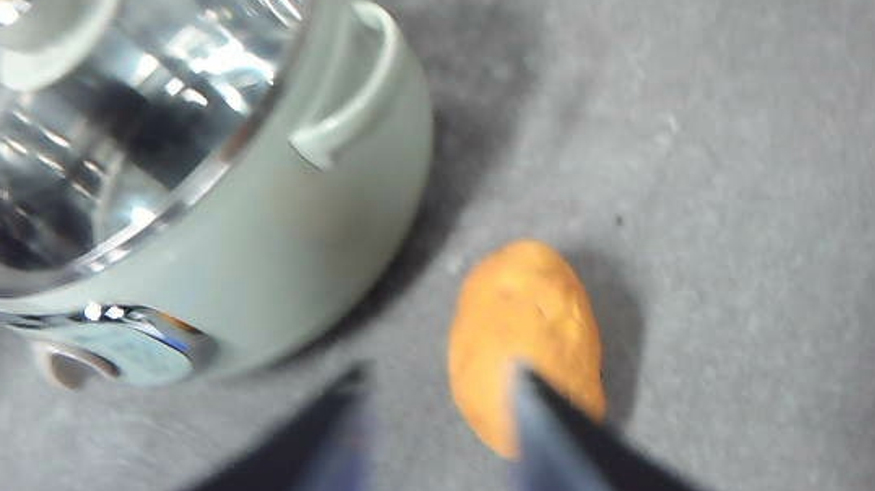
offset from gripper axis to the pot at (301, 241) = 62 mm to the left and 47 mm down.
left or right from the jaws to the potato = Right.
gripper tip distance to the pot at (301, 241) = 202 mm.
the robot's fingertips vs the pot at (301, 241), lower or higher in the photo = Lower.
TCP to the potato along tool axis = 137 mm.
